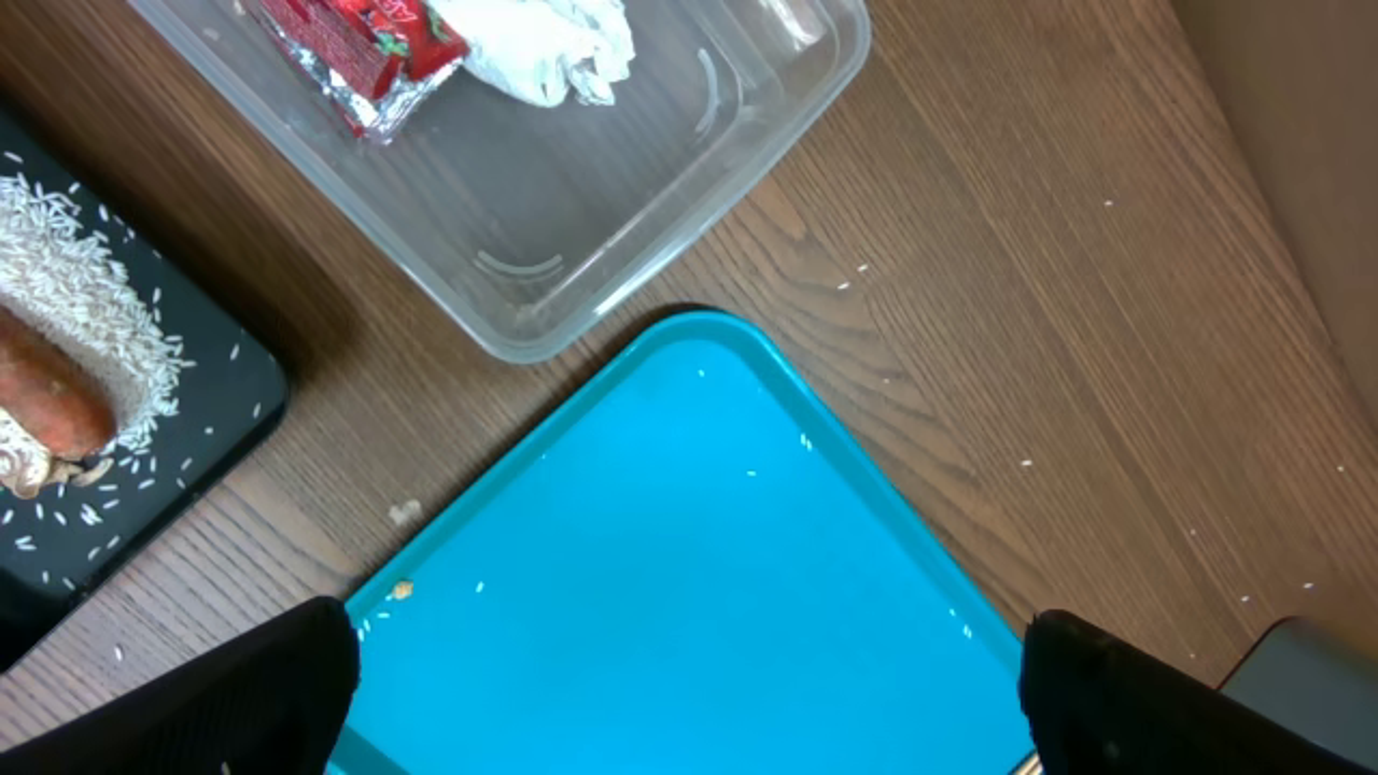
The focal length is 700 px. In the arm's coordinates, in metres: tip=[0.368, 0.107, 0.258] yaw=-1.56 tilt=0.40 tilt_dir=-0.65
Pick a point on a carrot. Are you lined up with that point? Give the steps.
Carrot: pixel (54, 401)
Where the gripper would land: (556, 386)
Gap right in the image ≈ -0.199 m
Gap up in the image ≈ 0.001 m
Image right, in the arm's axes = (cos(yaw), sin(yaw)) = (cos(-1.56), sin(-1.56)) = (0.011, -1.000)
Image up, in the arm's axes = (-sin(yaw), cos(yaw)) = (1.000, 0.011)
Move = gap right * image right + gap up * image up = -0.199 * (0.011, -1.000) + 0.001 * (1.000, 0.011) = (-0.001, 0.199) m
Goal = tip + move = (0.368, 0.107) + (-0.001, 0.199) = (0.367, 0.306) m
Length of the move = sqrt((-0.001)^2 + 0.199^2) = 0.199 m
Lined up (within 0.02 m)? 0.199 >= 0.02, so no
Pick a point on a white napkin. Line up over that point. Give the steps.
White napkin: pixel (552, 46)
Where the gripper would land: (556, 386)
Gap right in the image ≈ -0.002 m
Gap up in the image ≈ 0.144 m
Image right, in the arm's axes = (cos(yaw), sin(yaw)) = (cos(-1.56), sin(-1.56)) = (0.011, -1.000)
Image up, in the arm's axes = (-sin(yaw), cos(yaw)) = (1.000, 0.011)
Move = gap right * image right + gap up * image up = -0.002 * (0.011, -1.000) + 0.144 * (1.000, 0.011) = (0.144, 0.004) m
Goal = tip + move = (0.368, 0.107) + (0.144, 0.004) = (0.512, 0.111) m
Length of the move = sqrt(0.144^2 + 0.004^2) = 0.144 m
Lined up to begin with (within 0.02 m)? 0.144 >= 0.02, so no
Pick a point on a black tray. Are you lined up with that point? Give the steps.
Black tray: pixel (231, 388)
Where the gripper would land: (556, 386)
Gap right in the image ≈ -0.139 m
Gap up in the image ≈ 0.005 m
Image right, in the arm's axes = (cos(yaw), sin(yaw)) = (cos(-1.56), sin(-1.56)) = (0.011, -1.000)
Image up, in the arm's axes = (-sin(yaw), cos(yaw)) = (1.000, 0.011)
Move = gap right * image right + gap up * image up = -0.139 * (0.011, -1.000) + 0.005 * (1.000, 0.011) = (0.003, 0.139) m
Goal = tip + move = (0.368, 0.107) + (0.003, 0.139) = (0.371, 0.246) m
Length of the move = sqrt(0.003^2 + 0.139^2) = 0.139 m
Lined up (within 0.02 m)? 0.139 >= 0.02, so no
